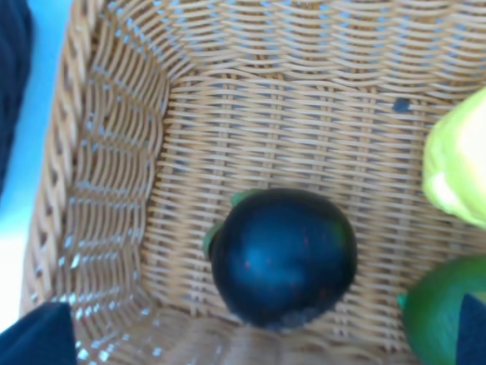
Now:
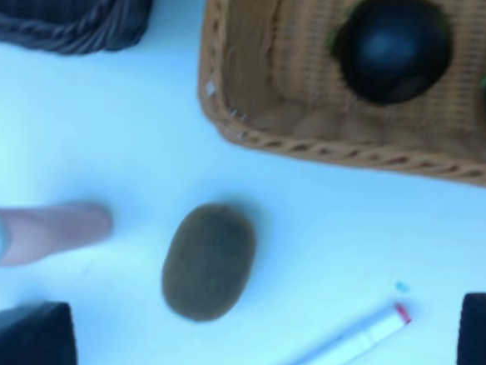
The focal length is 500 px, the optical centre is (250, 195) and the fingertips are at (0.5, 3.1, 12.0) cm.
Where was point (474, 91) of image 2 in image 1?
[393, 298]
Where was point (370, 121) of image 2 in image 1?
[265, 340]
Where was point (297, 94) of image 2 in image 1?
[176, 298]
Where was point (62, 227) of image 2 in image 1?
out of view
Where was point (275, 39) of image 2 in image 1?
[149, 229]
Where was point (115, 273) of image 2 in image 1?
out of view
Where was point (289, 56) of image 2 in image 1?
[166, 249]
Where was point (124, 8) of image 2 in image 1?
out of view
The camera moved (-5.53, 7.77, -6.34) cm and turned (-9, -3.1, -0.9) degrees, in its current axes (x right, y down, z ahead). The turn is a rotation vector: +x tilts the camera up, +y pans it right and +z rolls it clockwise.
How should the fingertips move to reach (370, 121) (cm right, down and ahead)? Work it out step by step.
In image 1: (265, 340)
Lens distortion: small
With the camera's turn undone = (265, 340) rotated by (9, 3.1, 0.9) degrees = (290, 259)
Disparity in y = 259 - 121 = 138 px
Pixels from centre = 259 - 195 = 64 px
Depth = (focal length * move down - pixels from centre * move ahead) / disparity = (500 * 7.77 - 64 * (-6.34)) / 138 = (3885 - (-405.76)) / 138 = 4290.76 / 138 = 31.1 cm
Right of the camera = (x - centre x) * depth / focal length = (370 - 250) * 31.1 / 500 = 7.5 cm
Down from the camera = (y - centre y) * depth / focal length = (121 - 195) * 31.1 / 500 = -4.6 cm
Offset = (right, down, depth) - fingertips = (7.5, -4.6, 31.1) - (0.5, 3.1, 12.0) = (7.0, -7.7, 19.1) cm
If I closed now, would that point be between the fingertips? no
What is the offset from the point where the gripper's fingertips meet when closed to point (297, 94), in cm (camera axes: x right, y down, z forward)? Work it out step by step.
In image 1: (176, 298)
Lens distortion: small
With the camera's turn undone = (176, 298) rotated by (9, 3.1, 0.9) degrees = (204, 217)
Disparity in y = 217 - 94 = 123 px
Pixels from centre = 217 - 195 = 22 px
Depth = (focal length * move down - pixels from centre * move ahead) / disparity = (500 * 7.77 - 22 * (-6.34)) / 123 = (3885 - (-139.48)) / 123 = 4024.48 / 123 = 32.7 cm
Right of the camera = (x - centre x) * depth / focal length = (297 - 250) * 32.7 / 500 = 3.1 cm
Down from the camera = (y - centre y) * depth / focal length = (94 - 195) * 32.7 / 500 = -6.6 cm
Offset = (right, down, depth) - fingertips = (3.1, -6.6, 32.7) - (0.5, 3.1, 12.0) = (2.6, -9.7, 20.7) cm
If I closed now, would that point be between the fingertips? no
